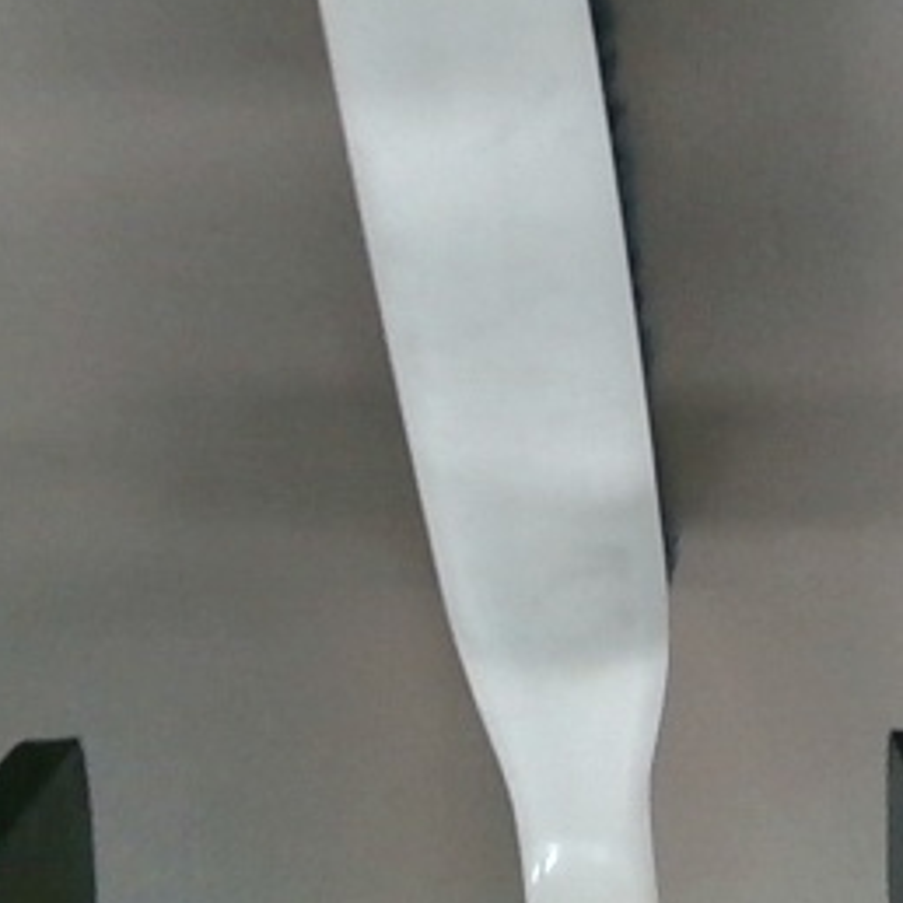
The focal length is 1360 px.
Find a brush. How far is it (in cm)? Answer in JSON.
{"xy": [467, 15], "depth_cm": 19.5}
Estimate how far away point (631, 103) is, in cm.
23.6
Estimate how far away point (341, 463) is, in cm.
26.8
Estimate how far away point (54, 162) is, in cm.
25.2
